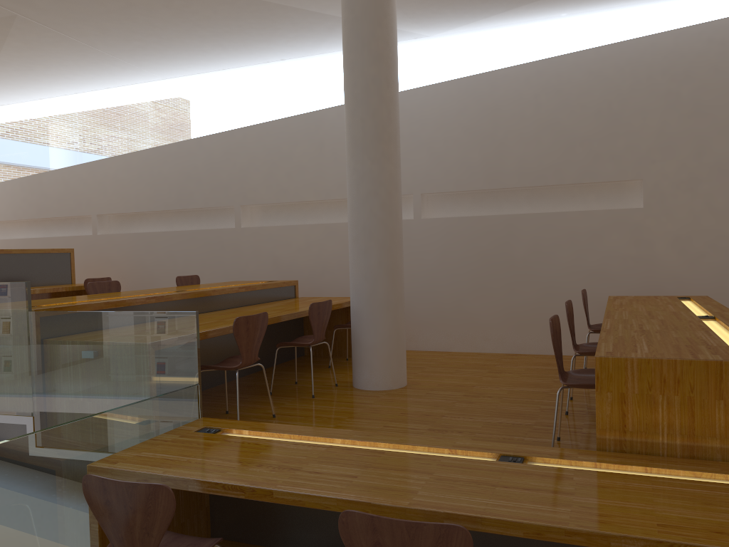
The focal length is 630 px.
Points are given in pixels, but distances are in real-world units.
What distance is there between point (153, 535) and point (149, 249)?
20.6 feet

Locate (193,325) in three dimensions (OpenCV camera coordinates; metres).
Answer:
(-0.88, 0.26, 3.24)

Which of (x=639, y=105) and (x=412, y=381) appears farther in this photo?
(x=639, y=105)

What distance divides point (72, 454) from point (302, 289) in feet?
15.2

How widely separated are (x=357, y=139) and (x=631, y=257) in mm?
2867

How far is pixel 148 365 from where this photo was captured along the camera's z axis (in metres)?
3.33

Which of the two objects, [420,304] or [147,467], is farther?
[420,304]

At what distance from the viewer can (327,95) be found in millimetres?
7041

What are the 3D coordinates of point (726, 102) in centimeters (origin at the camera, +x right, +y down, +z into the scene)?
(315, -148, 549)

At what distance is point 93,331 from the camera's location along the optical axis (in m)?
3.43

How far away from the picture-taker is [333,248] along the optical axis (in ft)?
22.8

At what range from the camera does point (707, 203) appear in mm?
5579

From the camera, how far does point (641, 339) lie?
293 centimetres

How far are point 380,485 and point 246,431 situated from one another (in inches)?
38.1

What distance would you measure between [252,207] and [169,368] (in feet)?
14.7

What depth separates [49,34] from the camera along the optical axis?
6386 millimetres

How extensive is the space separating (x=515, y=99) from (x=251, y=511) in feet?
15.3

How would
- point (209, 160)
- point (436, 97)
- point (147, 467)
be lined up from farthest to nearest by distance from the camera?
point (209, 160)
point (436, 97)
point (147, 467)

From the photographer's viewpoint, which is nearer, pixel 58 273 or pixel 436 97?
pixel 436 97

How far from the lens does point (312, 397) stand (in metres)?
4.60

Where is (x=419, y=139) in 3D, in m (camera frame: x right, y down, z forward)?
(0.57, -1.39, 6.54)

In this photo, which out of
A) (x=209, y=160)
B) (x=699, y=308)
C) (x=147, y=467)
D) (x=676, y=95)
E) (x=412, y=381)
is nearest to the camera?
(x=147, y=467)

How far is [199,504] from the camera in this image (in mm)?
3128
